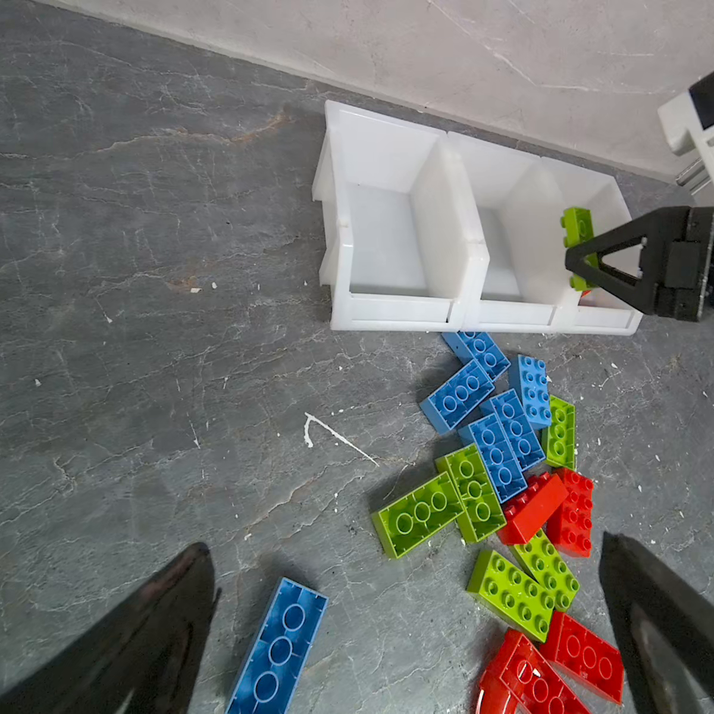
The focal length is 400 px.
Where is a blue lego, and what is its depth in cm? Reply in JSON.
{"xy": [262, 690], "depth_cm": 22.5}
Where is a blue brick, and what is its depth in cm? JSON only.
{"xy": [468, 388], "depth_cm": 35.8}
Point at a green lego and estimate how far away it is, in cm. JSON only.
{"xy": [480, 522], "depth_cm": 32.1}
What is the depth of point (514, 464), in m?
0.34
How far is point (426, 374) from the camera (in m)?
0.37
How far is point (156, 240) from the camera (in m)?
0.32
